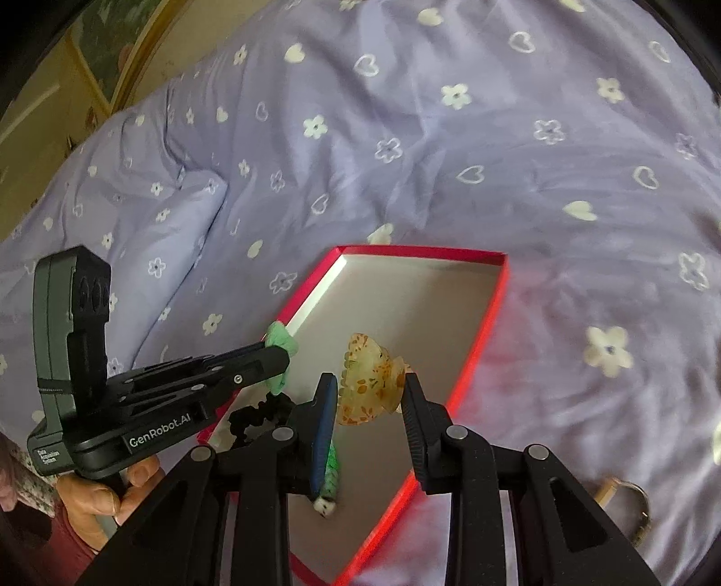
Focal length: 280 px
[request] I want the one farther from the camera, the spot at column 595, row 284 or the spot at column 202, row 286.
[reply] spot at column 202, row 286
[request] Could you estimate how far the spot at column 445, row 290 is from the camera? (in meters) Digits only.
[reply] 0.244
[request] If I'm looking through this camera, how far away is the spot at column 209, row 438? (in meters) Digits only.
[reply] 0.243
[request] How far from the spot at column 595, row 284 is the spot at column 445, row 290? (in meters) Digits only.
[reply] 0.138
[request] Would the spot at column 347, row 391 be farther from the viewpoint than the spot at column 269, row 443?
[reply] yes
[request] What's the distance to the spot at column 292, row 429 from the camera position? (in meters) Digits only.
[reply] 0.076
